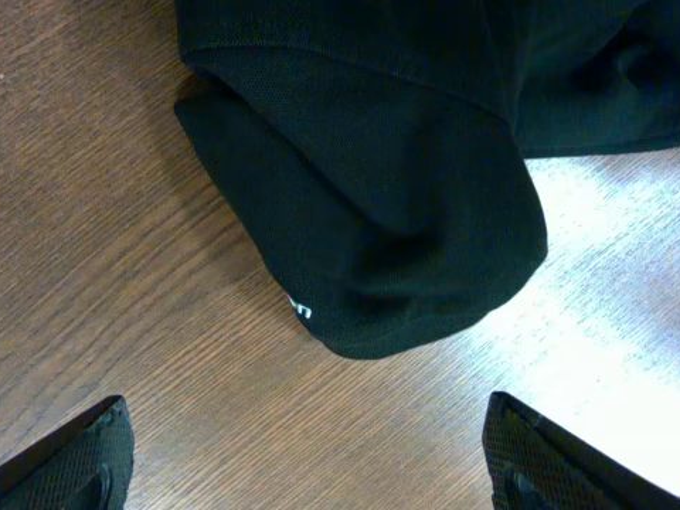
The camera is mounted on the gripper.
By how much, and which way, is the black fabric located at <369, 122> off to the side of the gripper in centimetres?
2 to the right
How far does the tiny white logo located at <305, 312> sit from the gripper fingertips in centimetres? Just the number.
8
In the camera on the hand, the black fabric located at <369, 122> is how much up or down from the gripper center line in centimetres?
5 up
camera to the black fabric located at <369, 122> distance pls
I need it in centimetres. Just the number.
15
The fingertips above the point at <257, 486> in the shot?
yes
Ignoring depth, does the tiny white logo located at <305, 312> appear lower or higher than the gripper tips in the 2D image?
higher
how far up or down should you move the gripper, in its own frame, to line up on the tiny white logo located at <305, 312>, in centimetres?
2 down
